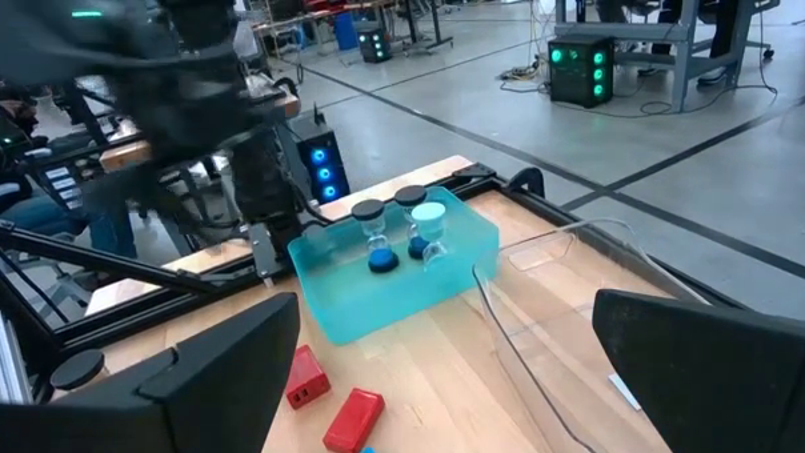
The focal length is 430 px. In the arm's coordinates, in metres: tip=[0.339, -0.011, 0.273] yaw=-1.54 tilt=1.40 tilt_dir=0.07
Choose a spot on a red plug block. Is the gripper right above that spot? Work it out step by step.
Red plug block: at (308, 385)
Spot straight below the gripper: below the image
Offset right in the image: about -0.180 m
Offset up in the image: about 0.227 m
Image right, in the arm's axes = (cos(yaw), sin(yaw)) = (cos(-1.54), sin(-1.54)) = (0.031, -1.000)
Image up, in the arm's axes = (-sin(yaw), cos(yaw)) = (1.000, 0.031)
Move = offset right * image right + offset up * image up = -0.180 * (0.031, -1.000) + 0.227 * (1.000, 0.031) = (0.221, 0.187) m
New position = tip + move = (0.339, -0.011) + (0.221, 0.187) = (0.560, 0.176) m
Distance to move = sqrt(0.221^2 + 0.187^2) = 0.289 m
Lined up (within 0.02 m)? 0.289 >= 0.02, so no
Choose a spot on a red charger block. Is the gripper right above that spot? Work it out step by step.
Red charger block: at (349, 431)
Spot straight below the gripper: below the image
Offset right in the image: about -0.130 m
Offset up in the image: about 0.170 m
Image right, in the arm's axes = (cos(yaw), sin(yaw)) = (cos(-1.54), sin(-1.54)) = (0.031, -1.000)
Image up, in the arm's axes = (-sin(yaw), cos(yaw)) = (1.000, 0.031)
Move = offset right * image right + offset up * image up = -0.130 * (0.031, -1.000) + 0.170 * (1.000, 0.031) = (0.166, 0.135) m
New position = tip + move = (0.339, -0.011) + (0.166, 0.135) = (0.505, 0.124) m
Distance to move = sqrt(0.166^2 + 0.135^2) = 0.214 m
Lined up (within 0.02 m)? 0.214 >= 0.02, so no
